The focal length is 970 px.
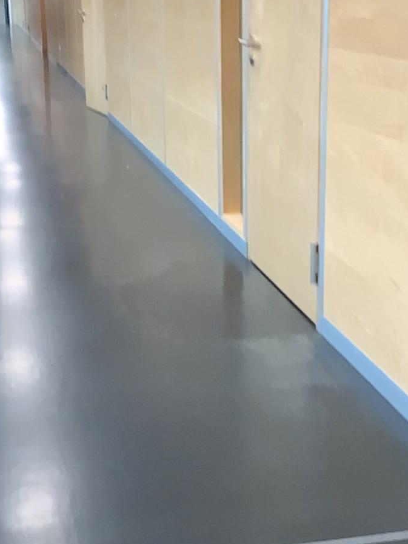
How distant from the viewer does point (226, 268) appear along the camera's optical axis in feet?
15.3

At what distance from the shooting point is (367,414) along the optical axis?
3063mm

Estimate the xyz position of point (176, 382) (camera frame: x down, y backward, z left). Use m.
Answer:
(0.37, -3.31, 0.09)

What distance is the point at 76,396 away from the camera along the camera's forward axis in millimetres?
3192

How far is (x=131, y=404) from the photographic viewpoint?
3127 millimetres

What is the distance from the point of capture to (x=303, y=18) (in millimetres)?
3613

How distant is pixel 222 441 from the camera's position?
288cm

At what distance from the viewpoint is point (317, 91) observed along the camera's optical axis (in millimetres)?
3559

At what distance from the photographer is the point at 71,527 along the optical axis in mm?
2420

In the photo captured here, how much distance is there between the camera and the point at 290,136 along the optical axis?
392cm
